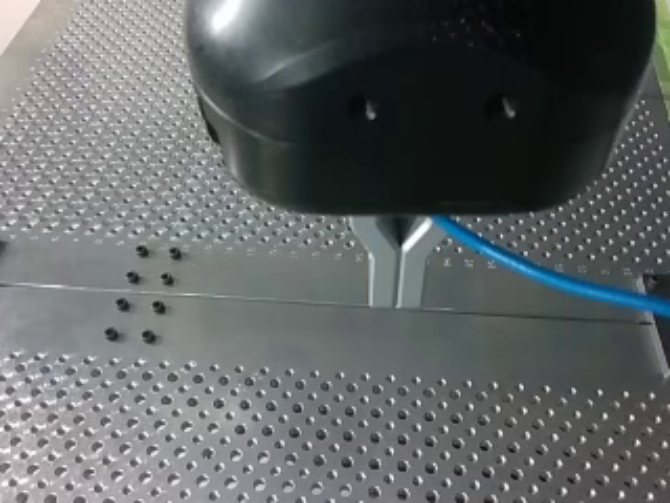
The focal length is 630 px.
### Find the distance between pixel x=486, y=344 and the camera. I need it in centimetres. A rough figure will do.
52

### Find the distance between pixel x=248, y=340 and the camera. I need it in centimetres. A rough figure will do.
52

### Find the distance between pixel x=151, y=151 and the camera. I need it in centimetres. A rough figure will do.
67

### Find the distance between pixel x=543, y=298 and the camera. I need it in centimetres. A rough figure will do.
55

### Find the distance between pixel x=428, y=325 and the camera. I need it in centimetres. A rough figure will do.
53

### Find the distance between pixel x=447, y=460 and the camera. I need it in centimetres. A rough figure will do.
45

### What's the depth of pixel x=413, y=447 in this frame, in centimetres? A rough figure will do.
46

